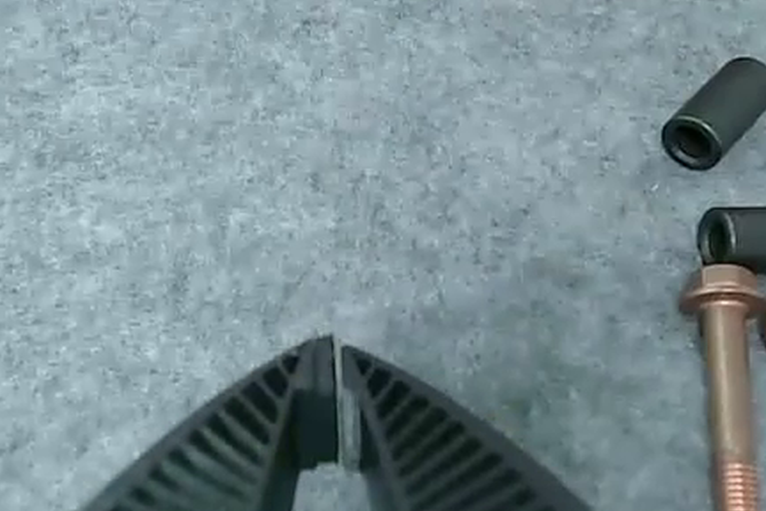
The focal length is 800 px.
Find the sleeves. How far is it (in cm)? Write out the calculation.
Pixel: (720, 114)
Edges: (675, 160), (765, 65)
Size in pixels = sqrt((765 - 675)^2 + (160 - 65)^2) = 131 px
Physical size: about 3.8 cm
Depth = focal length * physical size / size in pixels = 800 * 3.8 / 131 = 23.2 cm
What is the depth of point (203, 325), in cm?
19.6
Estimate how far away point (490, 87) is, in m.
0.243
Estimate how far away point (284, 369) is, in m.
0.113
